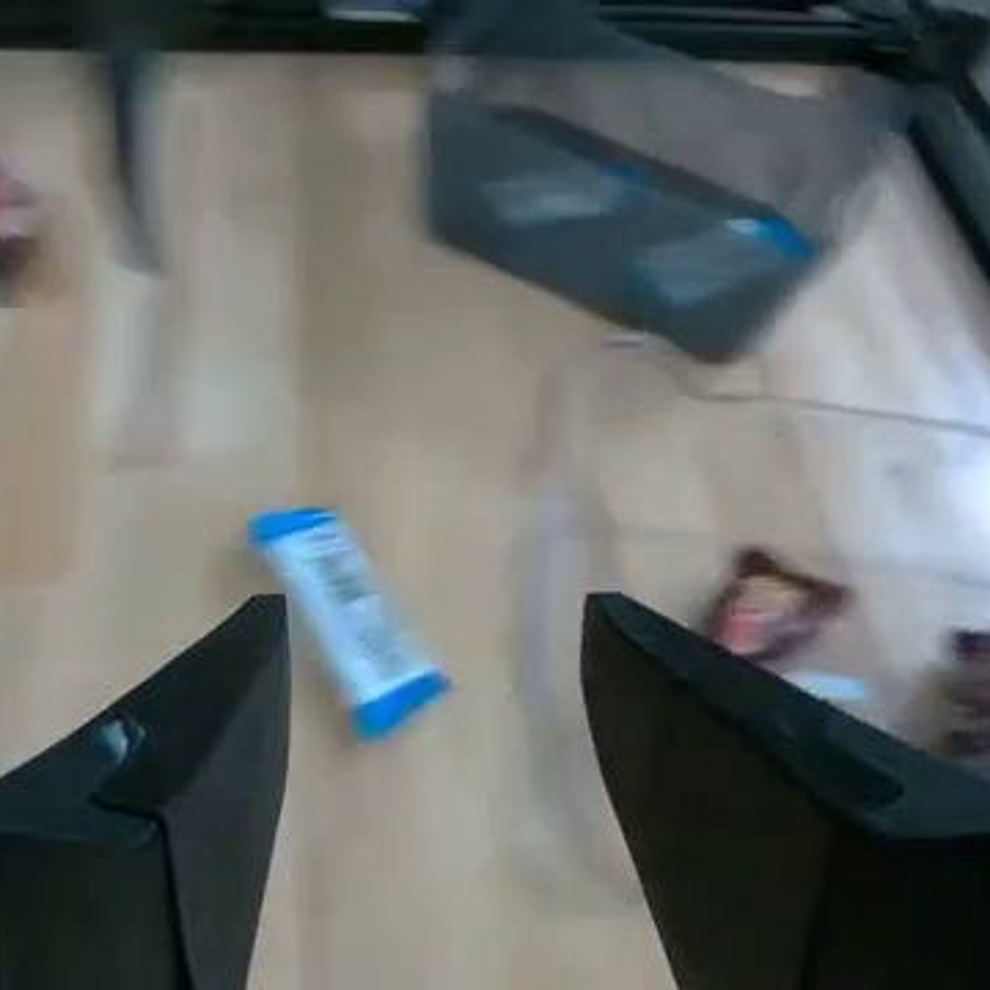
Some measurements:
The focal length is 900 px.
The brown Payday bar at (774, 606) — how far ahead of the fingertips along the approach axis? 196 mm
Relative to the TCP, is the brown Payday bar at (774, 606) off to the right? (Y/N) Y
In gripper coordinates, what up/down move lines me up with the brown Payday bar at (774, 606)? 99 mm down
